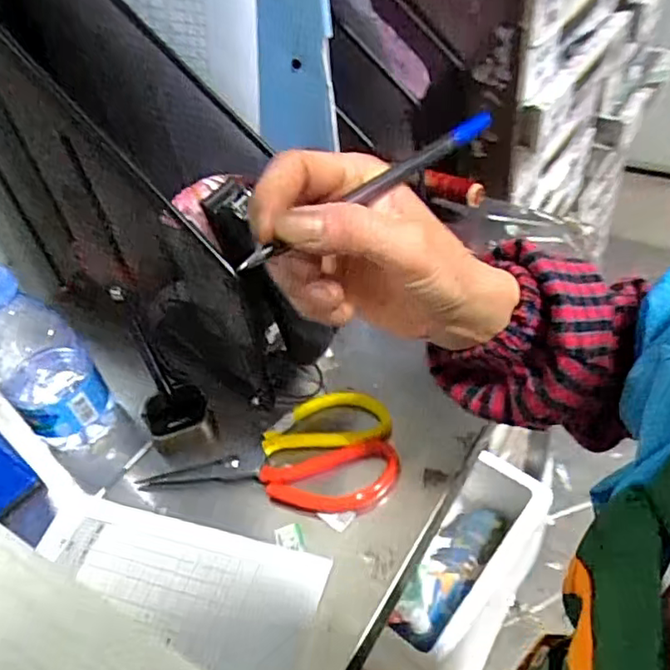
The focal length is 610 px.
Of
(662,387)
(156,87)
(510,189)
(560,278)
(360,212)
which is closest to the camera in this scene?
(360,212)

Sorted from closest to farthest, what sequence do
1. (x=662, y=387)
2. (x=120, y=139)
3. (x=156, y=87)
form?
1. (x=662, y=387)
2. (x=156, y=87)
3. (x=120, y=139)

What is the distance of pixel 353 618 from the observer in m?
0.394

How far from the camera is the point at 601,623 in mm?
274

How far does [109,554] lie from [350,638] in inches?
7.12

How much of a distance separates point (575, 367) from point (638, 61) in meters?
1.121

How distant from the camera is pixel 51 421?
48.1cm

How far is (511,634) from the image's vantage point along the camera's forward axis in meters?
1.356

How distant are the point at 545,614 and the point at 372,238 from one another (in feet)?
4.514

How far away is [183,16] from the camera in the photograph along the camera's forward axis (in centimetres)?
44.6

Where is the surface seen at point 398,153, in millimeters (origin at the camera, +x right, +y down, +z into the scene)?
(72, -205, 686)

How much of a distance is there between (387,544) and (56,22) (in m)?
0.477

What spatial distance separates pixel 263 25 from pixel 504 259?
0.839ft

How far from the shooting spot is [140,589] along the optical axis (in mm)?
422

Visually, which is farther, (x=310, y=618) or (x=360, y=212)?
(x=310, y=618)

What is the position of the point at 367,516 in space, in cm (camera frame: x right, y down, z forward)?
(2.4, 12.9, 43.9)

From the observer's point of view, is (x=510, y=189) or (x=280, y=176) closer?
(x=280, y=176)

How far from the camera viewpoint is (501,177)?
75.7 cm

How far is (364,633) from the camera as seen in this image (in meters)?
0.385

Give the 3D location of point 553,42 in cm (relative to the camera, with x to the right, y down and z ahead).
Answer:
(25.0, -33.5, 68.5)

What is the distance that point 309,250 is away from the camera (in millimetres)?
246

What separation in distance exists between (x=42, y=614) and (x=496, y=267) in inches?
11.73

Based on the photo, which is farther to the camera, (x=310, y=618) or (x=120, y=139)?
(x=120, y=139)
